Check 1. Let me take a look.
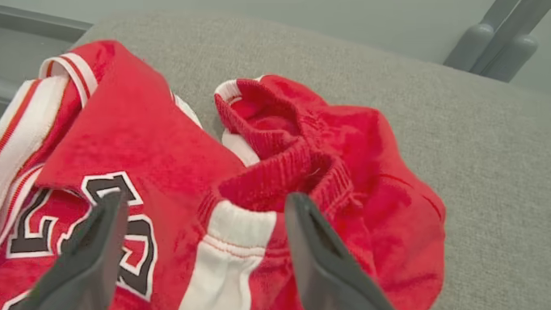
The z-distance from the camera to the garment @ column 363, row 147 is 23.0 centimeters.
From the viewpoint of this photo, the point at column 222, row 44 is 35.7 centimeters away.
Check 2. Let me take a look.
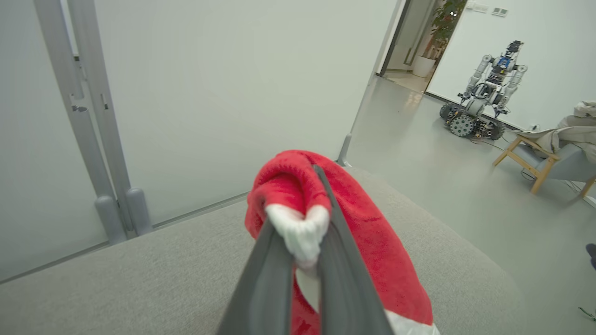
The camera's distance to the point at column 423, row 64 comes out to 446.9 centimeters.
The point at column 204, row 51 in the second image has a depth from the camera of 53.4 centimeters.
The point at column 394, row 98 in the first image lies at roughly 34.6 centimeters from the camera.
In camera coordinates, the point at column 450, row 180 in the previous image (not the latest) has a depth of 30.0 centimeters.
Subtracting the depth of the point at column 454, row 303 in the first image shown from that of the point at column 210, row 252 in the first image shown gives -11.7 centimeters.
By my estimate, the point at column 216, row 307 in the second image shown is 29.2 centimeters from the camera.
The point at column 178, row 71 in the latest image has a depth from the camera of 52.2 centimeters.
